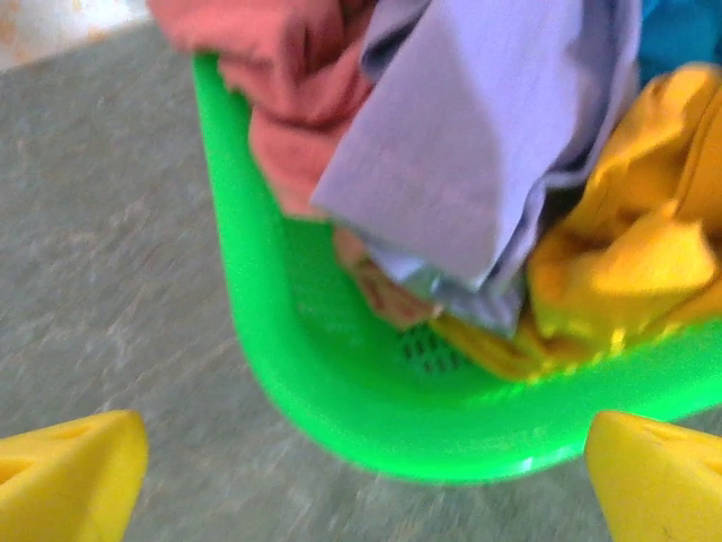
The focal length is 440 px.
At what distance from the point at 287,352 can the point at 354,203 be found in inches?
1.87

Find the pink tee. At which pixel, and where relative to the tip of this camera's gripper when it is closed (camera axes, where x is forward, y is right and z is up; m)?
[271,68], offset (0.065, -0.034, 0.107)

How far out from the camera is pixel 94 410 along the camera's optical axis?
0.749ft

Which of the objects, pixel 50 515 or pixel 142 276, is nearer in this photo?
pixel 50 515

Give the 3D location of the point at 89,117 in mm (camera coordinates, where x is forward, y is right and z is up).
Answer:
(343, -217, 117)

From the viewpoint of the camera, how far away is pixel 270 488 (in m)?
0.199

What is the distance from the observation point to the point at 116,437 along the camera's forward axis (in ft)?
0.274

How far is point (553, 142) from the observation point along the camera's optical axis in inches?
4.95

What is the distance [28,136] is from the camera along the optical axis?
1.125ft

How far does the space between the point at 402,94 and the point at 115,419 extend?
0.097 meters

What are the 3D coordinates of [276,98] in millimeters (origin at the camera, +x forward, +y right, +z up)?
(160, -32, 61)

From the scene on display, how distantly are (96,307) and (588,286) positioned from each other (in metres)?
0.260

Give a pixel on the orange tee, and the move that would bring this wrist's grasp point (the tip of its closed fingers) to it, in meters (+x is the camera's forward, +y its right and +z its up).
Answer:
(632, 260), offset (0.029, 0.074, 0.037)

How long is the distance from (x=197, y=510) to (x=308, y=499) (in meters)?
0.052

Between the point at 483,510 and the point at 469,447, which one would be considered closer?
the point at 469,447

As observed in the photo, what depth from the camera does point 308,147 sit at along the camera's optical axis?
0.160 metres

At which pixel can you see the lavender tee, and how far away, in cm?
(474,136), 11.5 cm

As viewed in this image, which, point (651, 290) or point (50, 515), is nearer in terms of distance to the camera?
point (50, 515)

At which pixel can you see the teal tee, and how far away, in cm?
(683, 28), 16.2 cm

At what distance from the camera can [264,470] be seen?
0.203 m

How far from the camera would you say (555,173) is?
0.431ft

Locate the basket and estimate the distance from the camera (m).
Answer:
(339,384), 0.126 m
